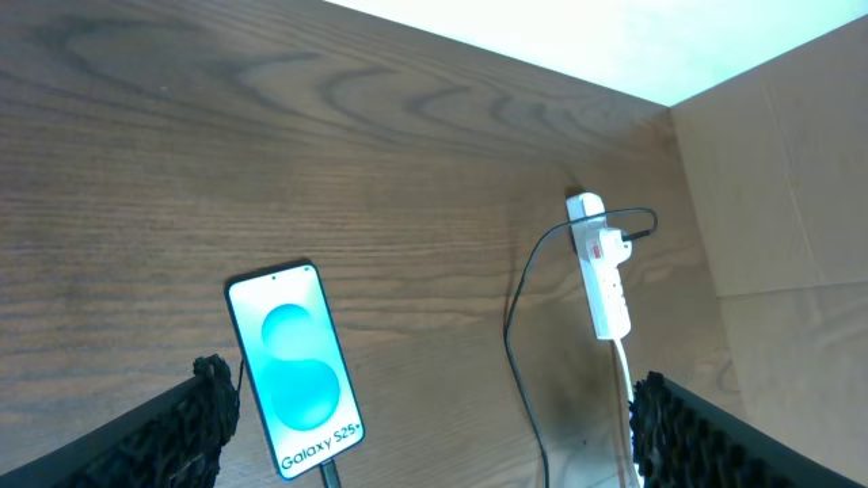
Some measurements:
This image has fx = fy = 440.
> Estimate how far from the lens the phone at (275, 296) is.
roughly 13.9 inches
> What lateral offset separates the phone at (275, 296) from the gripper's fingertips?
5.1 inches to the left
